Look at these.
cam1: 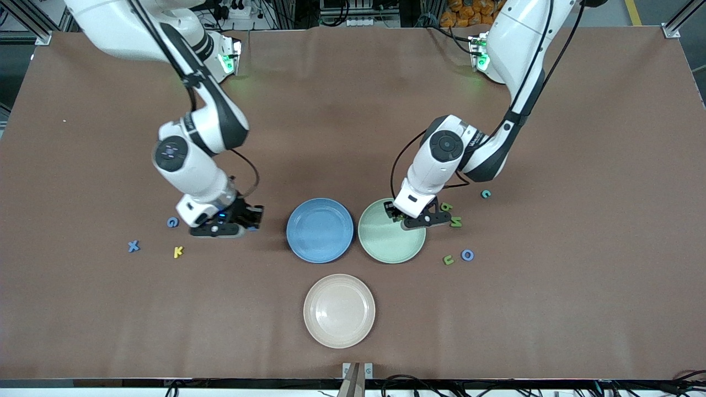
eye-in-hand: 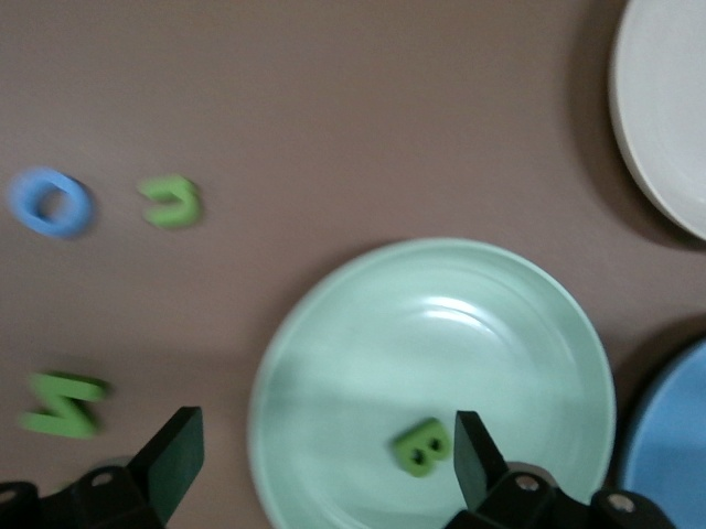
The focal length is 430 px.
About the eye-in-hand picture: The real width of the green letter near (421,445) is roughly 0.03 m.
